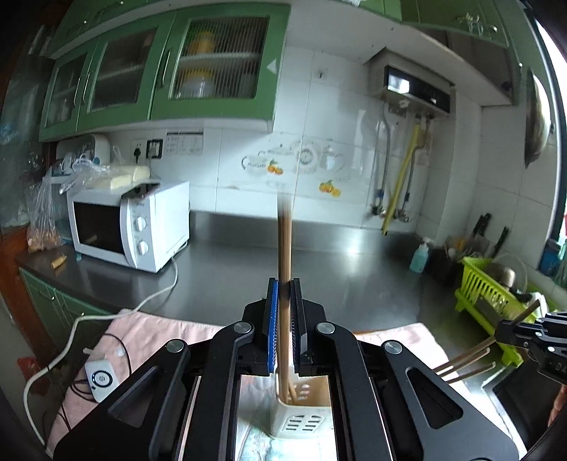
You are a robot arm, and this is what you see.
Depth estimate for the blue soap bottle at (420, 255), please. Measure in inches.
around 33 inches
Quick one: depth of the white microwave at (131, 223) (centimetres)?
around 52 centimetres
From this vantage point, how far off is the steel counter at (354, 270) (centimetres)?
around 83 centimetres
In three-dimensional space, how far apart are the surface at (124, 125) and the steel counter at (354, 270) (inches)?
around 39 inches
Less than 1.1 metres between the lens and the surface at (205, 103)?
yes
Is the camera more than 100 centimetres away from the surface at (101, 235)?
no
